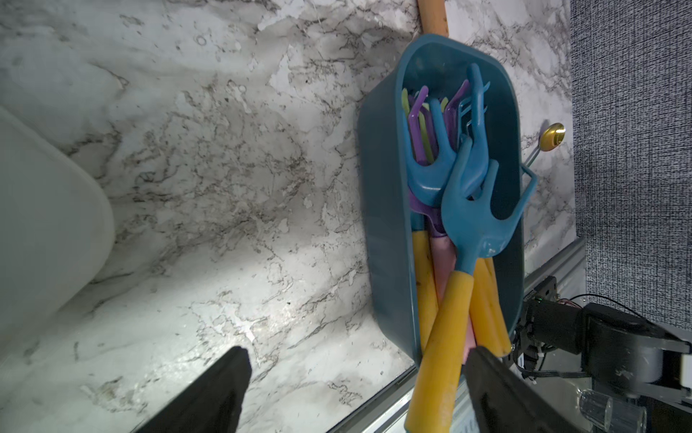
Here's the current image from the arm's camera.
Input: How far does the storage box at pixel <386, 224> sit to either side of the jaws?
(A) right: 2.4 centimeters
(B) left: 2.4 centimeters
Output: (A)
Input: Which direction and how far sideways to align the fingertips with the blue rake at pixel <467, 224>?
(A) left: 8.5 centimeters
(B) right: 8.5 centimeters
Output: (B)
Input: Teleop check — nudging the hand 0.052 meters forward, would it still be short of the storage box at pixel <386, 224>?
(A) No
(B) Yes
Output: (B)
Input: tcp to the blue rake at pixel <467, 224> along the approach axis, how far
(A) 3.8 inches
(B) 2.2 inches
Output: (A)
